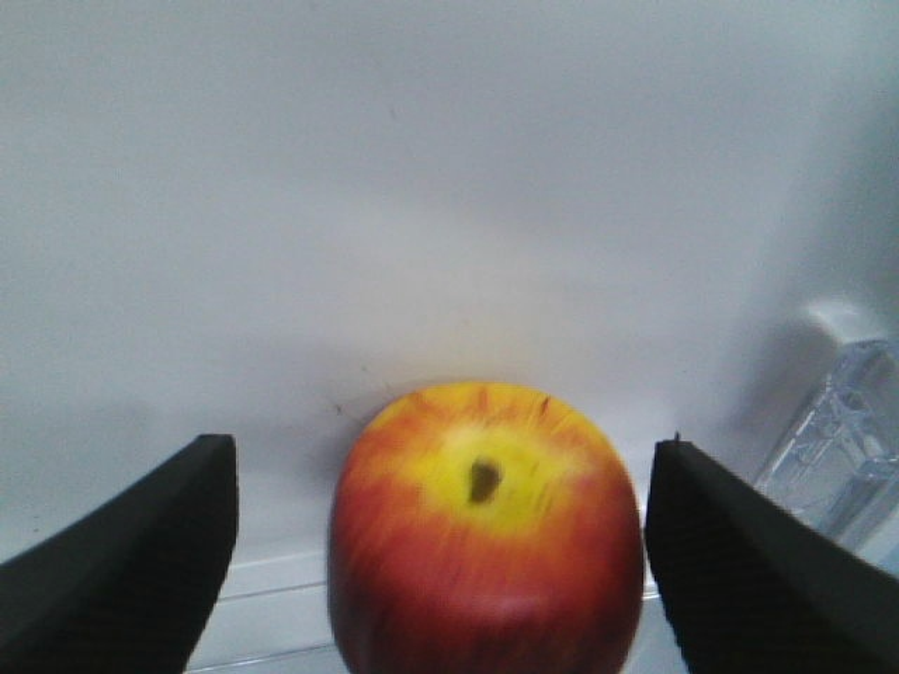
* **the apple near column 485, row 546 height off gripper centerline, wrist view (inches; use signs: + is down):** +0.4
